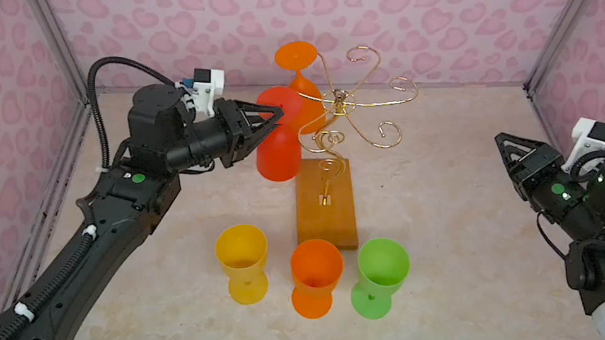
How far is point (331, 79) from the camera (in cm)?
125.0
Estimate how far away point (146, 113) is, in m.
0.556
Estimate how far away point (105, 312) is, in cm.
87.1
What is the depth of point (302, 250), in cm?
77.3
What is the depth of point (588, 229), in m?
0.578
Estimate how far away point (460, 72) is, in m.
1.237
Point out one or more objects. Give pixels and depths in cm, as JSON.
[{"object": "yellow wine glass", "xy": [242, 249], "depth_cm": 83.3}, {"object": "gold wire glass rack", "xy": [342, 101], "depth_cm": 76.5}]
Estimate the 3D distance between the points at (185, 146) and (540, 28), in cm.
94.2
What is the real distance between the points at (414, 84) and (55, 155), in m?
0.927
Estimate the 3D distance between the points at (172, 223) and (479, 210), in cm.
64.8
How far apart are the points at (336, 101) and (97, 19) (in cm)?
65.2
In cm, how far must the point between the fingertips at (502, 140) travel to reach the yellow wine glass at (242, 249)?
46.6
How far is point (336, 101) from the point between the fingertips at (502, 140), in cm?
26.3
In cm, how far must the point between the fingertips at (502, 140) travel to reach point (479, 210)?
32.1
